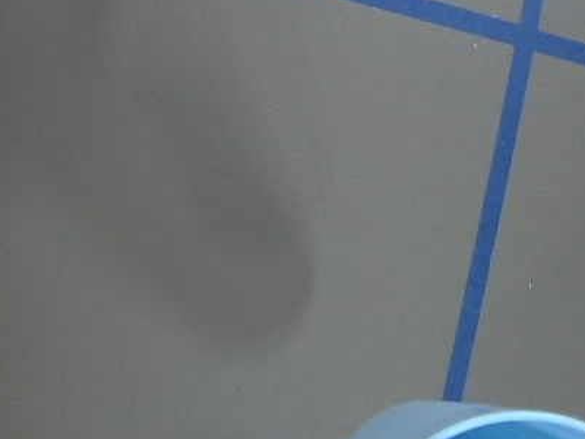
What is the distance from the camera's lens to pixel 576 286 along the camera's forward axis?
1.063 ft

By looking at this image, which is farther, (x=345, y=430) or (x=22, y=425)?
(x=345, y=430)

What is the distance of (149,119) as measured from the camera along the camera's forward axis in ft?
0.894

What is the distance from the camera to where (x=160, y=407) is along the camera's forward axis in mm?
283

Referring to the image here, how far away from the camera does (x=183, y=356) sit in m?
0.283

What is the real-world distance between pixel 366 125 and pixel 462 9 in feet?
0.224

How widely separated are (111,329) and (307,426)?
9.4cm

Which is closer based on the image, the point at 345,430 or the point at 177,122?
the point at 177,122

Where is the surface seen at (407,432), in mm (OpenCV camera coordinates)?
(34, 63, 202)

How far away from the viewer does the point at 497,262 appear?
1.029 feet

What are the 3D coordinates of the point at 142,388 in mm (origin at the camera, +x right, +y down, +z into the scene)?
(-61, 69, 281)

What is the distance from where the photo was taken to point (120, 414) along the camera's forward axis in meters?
0.279

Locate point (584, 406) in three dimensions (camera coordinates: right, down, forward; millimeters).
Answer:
(141, 90, 330)

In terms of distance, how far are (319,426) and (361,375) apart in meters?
0.029

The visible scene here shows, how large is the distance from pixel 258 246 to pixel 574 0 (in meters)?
0.185

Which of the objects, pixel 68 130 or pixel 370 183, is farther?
pixel 370 183

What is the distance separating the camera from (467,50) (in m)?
0.302

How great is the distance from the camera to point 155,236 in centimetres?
27.7

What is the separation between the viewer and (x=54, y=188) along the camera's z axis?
26.6cm

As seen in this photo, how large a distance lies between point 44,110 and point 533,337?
23.8 centimetres

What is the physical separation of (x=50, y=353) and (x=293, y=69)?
0.152 metres
